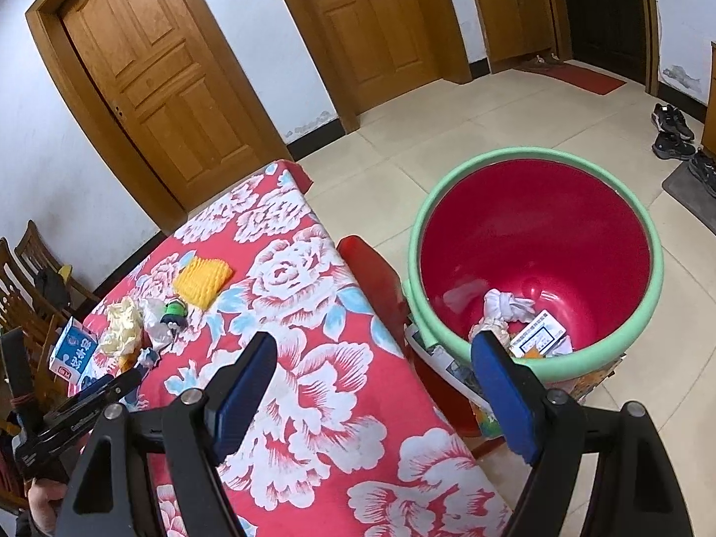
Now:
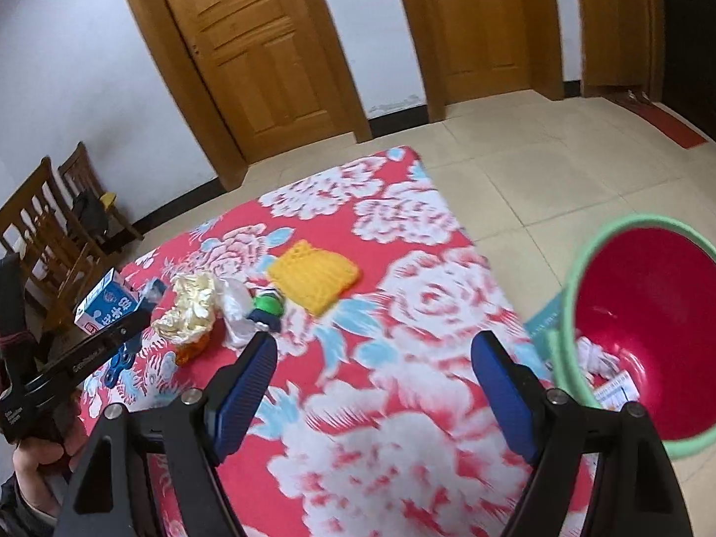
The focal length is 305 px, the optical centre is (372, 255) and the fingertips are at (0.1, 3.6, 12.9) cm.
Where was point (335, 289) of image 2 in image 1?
[214, 285]
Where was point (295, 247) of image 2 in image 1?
[191, 263]
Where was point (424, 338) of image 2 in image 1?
[274, 303]
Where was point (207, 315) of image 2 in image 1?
[132, 327]
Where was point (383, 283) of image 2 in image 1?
[250, 271]
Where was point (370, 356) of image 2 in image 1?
[238, 326]
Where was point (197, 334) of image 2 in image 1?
[130, 344]
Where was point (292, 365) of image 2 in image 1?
[191, 348]
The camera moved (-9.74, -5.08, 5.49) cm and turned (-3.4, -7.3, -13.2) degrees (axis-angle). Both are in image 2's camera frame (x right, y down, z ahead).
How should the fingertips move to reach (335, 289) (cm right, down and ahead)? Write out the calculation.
Same point in image 1: (214, 285)
Lens distortion: too large to triangulate
Depth ≈ 25.8 cm
Right of the camera = (x - centre x) × depth / focal length = (335 - 372) × 25.8 / 305 = -3.1 cm
Down from the camera = (y - centre y) × depth / focal length = (289 - 255) × 25.8 / 305 = 2.9 cm
Offset = (right, down, depth) - fingertips = (-3.1, 2.9, 25.8) - (0.1, 3.6, 12.9) = (-3.2, -0.7, 12.9) cm
Between the fingers? no
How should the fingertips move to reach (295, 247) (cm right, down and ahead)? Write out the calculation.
Same point in image 1: (191, 263)
Lens distortion: too large to triangulate
Depth ≈ 30.1 cm
Right of the camera ≈ -7.8 cm
Down from the camera ≈ -0.7 cm
Offset = (right, down, depth) - fingertips = (-7.8, -0.7, 30.1) - (0.1, 3.6, 12.9) = (-7.9, -4.3, 17.2) cm
Between the fingers? no
